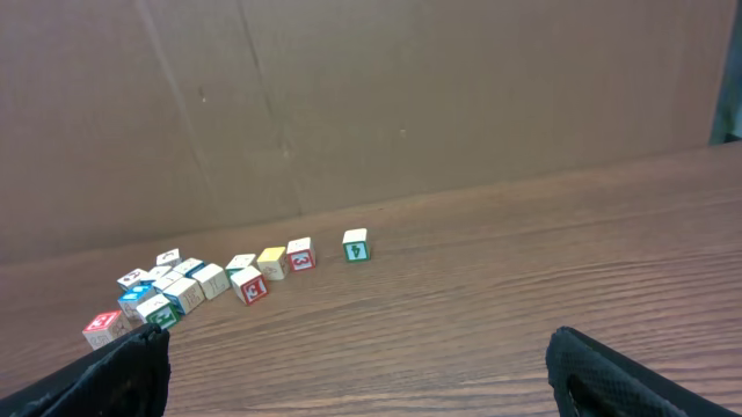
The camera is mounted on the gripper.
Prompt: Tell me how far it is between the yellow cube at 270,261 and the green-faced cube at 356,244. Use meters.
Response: ~0.11 m

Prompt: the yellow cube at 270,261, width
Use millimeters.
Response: ~37 mm

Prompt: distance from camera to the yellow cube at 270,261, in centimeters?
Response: ~47 cm

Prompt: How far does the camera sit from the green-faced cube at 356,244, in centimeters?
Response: ~48 cm

